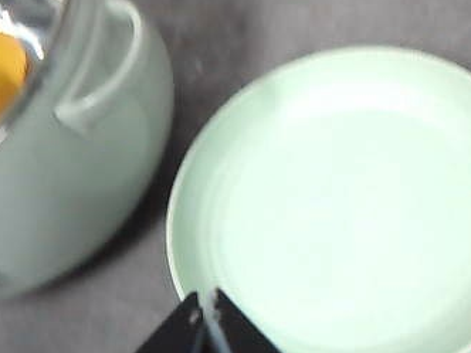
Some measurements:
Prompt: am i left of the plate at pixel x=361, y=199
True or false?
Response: True

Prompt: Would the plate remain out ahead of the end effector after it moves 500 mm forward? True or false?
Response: False

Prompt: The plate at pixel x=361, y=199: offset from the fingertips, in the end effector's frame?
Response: 88 mm right, 67 mm down and 221 mm forward

